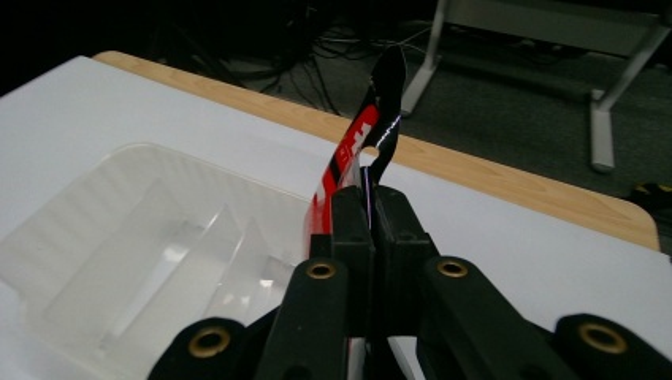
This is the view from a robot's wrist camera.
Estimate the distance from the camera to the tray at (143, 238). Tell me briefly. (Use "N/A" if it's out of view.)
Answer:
About 11.5 in from the camera.
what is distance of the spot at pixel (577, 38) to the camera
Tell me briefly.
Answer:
About 54.1 in from the camera.
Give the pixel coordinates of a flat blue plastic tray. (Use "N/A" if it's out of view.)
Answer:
N/A
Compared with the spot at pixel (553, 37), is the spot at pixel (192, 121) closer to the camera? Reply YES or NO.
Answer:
YES
